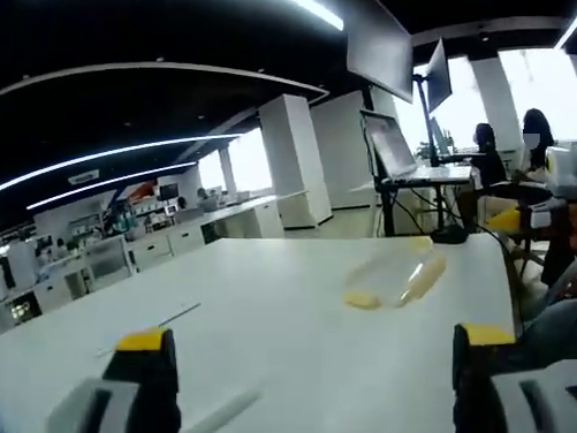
**Question:** which one closer to camera, point column 272, row 422 or point column 260, row 118?
**Answer:** point column 272, row 422

**Question:** Estimate depth: point column 126, row 131. In metres, please.
**Answer:** 3.5

**Question:** How far away does point column 176, row 250 sit from the point where this was shot, in metres?
**Answer:** 2.3

**Question:** Which is further off, point column 263, row 100 or point column 241, row 318?
**Answer:** point column 263, row 100

**Question:** Find the depth of point column 301, row 354. In metres, please.
**Answer:** 0.3

